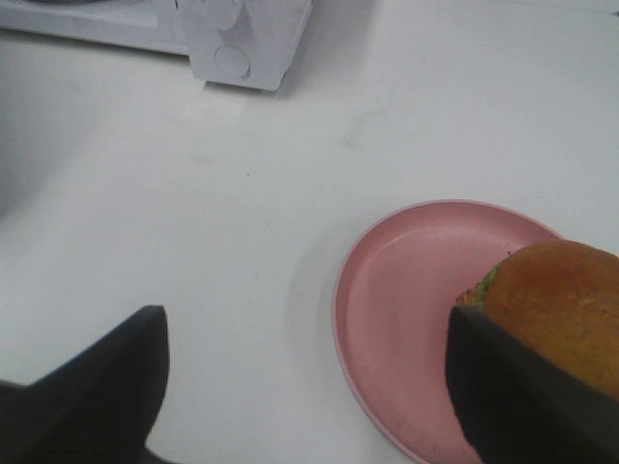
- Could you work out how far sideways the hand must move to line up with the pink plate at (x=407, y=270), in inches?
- right 3.3 in
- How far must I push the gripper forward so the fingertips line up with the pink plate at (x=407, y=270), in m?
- 0.243 m
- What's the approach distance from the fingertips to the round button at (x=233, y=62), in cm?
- 40.5 cm
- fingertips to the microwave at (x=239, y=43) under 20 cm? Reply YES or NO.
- NO
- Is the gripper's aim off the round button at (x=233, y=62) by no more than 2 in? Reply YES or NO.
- NO
